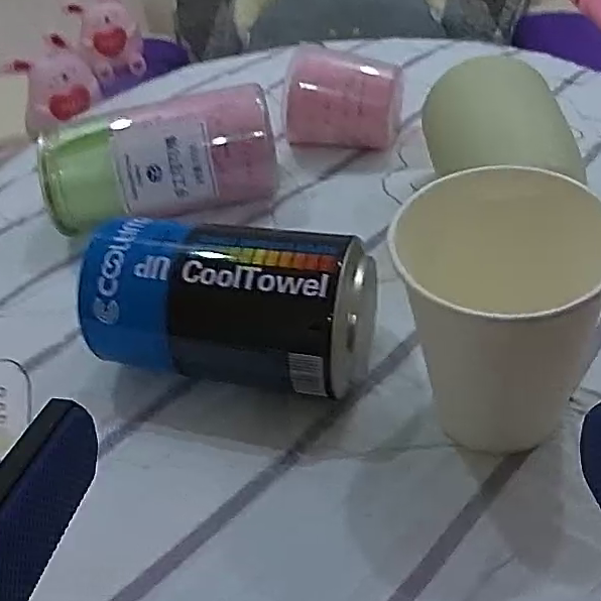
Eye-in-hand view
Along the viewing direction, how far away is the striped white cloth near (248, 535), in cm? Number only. 19.4
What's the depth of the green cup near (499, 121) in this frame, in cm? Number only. 28.2
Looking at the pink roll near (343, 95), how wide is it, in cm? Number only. 7.1
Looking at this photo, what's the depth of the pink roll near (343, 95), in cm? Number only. 37.3
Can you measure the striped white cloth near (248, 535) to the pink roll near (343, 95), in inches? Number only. 10.3
